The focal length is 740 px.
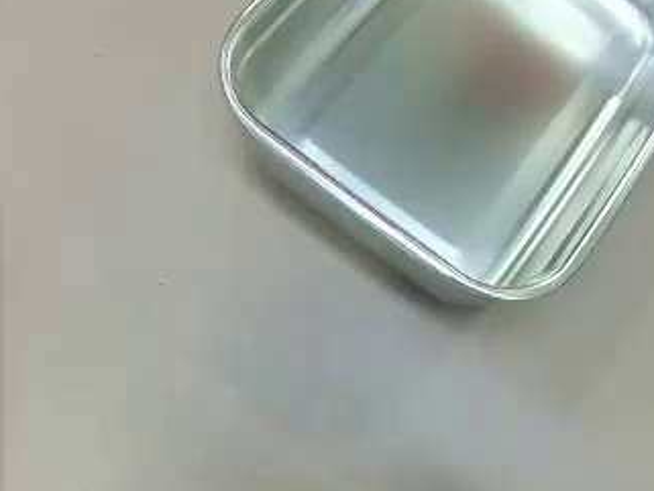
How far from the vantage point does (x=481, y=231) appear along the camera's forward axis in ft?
0.88

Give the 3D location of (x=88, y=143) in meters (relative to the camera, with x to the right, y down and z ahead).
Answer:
(-0.088, -0.039, 0.264)

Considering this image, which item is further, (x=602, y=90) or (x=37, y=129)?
(x=602, y=90)

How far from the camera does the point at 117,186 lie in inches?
10.26

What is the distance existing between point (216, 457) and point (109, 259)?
79 millimetres

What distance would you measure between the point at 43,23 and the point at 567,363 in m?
0.24

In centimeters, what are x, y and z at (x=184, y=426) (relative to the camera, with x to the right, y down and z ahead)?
(-4.9, 6.0, 24.1)

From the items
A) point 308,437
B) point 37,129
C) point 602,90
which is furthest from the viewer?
point 602,90

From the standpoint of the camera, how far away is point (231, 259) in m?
0.26

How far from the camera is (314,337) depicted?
25.2cm

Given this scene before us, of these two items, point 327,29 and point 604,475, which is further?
point 327,29

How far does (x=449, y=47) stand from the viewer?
0.29 m

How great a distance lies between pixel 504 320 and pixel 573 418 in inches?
1.75

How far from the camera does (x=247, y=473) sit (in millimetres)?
238

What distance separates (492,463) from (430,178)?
107mm

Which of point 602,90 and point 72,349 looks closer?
point 72,349

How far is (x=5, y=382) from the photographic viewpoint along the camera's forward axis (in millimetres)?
239

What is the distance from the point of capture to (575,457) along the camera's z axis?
0.25m

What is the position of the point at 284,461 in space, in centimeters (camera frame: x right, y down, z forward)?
(-1.5, 7.2, 24.0)

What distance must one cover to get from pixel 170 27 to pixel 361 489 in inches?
7.44

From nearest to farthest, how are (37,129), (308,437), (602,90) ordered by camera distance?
(308,437)
(37,129)
(602,90)

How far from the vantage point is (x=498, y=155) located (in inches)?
10.91

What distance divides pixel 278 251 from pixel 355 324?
37 millimetres
